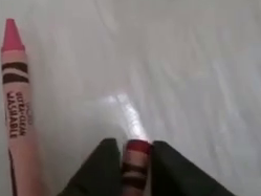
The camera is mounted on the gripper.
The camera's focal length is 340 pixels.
Report the depth value at the pink crayon located at x=16, y=113.
A. 20 centimeters
B. 10 centimeters
B
How far does the red crayon located at x=131, y=183 lie from the point of view of this shot?
A. 9 centimeters
B. 17 centimeters
A
the spot at x=28, y=132 further than 21 centimeters from cam
A. Yes
B. No
B
Quick sanity check: the spot at x=109, y=4 more than 30 centimeters out from the camera?
A. No
B. Yes
A
How much distance separates the camera from the spot at x=191, y=80?
A. 5 centimeters
B. 7 centimeters
C. 11 centimeters
D. 3 centimeters
C
